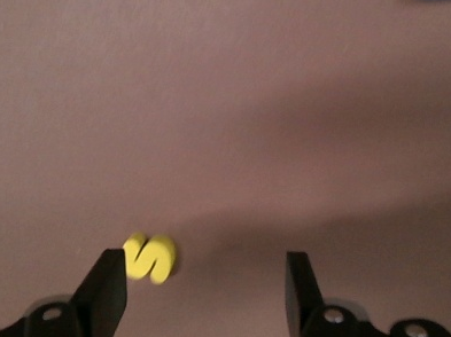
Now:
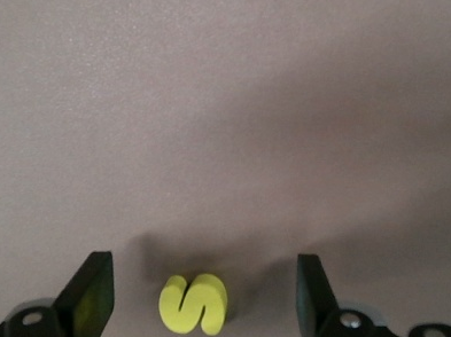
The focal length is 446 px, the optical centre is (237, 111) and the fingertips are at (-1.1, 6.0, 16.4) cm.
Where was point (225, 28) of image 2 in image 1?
[207, 46]
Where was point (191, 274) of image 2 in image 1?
[150, 232]
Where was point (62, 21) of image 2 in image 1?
[76, 16]
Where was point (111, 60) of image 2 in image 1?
[111, 55]
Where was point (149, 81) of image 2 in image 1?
[140, 79]
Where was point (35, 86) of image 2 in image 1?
[46, 64]
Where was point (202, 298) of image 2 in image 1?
[155, 253]
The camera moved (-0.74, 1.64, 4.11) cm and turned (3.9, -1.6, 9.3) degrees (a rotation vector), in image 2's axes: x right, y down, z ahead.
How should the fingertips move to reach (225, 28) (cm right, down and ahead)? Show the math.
In image 1: (207, 46)
Lens distortion: small
Corrected for the turn = (207, 46) rotated by (-3.9, 1.6, -9.3) degrees = (212, 81)
Shift in y = 81 − 28 = 53 px
Pixels from centre = 81 − 111 = -30 px
Depth = (focal length × move down − pixels from centre × move ahead) / shift = (446 × 1.64 − (-30) × 4.11) / 53 = (731.44 − (-123.3)) / 53 = 854.74 / 53 = 16.1 cm
Right of the camera = (x − centre x) × depth / focal length = (225 − 237) × 16.1 / 446 = -0.4 cm
Down from the camera = (y − centre y) × depth / focal length = (28 − 111) × 16.1 / 446 = -3.0 cm
From the fingertips = (right, down, depth) − fingertips = (-0.4, -3.0, 16.1) − (-1.1, 6.0, 16.4) = (0.7, -9.0, -0.3) cm
Is that point where the fingertips would close? no
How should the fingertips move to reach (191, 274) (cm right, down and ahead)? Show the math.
In image 1: (150, 232)
Lens distortion: small
Corrected for the turn = (150, 232) rotated by (-3.9, 1.6, -9.3) degrees = (185, 276)
Shift in x = 185 − 191 = -6 px, too small to triangulate
Depth by eye ≈ 16.9 cm
Right of the camera = (x − centre x) × depth / focal length = (191 − 237) × 16.9 / 446 = -1.7 cm
Down from the camera = (y − centre y) × depth / focal length = (274 − 111) × 16.9 / 446 = 6.2 cm
From the fingertips = (right, down, depth) − fingertips = (-1.7, 6.2, 16.9) − (-1.1, 6.0, 16.4) = (-0.6, 0.2, 0.5) cm
Is that point where the fingertips would close? yes
